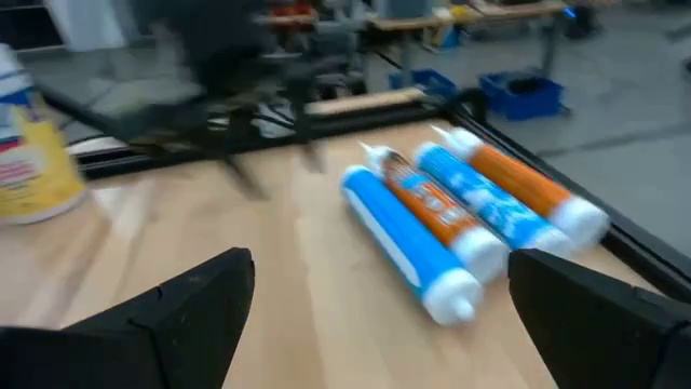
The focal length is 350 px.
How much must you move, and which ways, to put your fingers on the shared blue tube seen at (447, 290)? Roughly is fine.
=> Seen from the gripper's frame, the fingertips reach the shared blue tube seen at (447, 290) by moving 3 inches to the right, 4 inches down and 6 inches forward.
